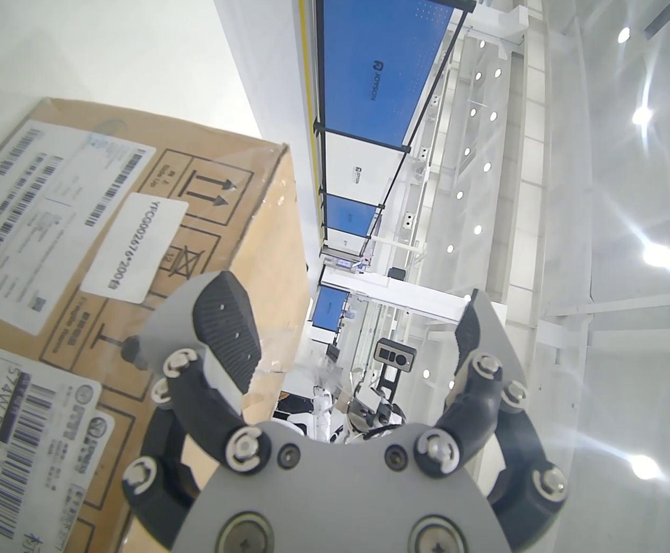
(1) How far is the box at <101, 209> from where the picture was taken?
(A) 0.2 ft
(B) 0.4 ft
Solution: (B) 0.4 ft
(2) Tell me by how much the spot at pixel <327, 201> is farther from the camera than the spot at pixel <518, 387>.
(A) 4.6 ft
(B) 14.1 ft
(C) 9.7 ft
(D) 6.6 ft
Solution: (B) 14.1 ft
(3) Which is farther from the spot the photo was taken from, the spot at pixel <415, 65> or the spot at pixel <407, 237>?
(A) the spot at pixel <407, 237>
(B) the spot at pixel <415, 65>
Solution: (A) the spot at pixel <407, 237>
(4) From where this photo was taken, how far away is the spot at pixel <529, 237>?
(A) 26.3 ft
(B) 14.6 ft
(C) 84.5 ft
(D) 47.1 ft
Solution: (B) 14.6 ft
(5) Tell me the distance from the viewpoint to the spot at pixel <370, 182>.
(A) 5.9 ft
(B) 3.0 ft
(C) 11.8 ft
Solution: (C) 11.8 ft
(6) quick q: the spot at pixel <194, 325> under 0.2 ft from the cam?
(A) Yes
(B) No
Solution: (B) No
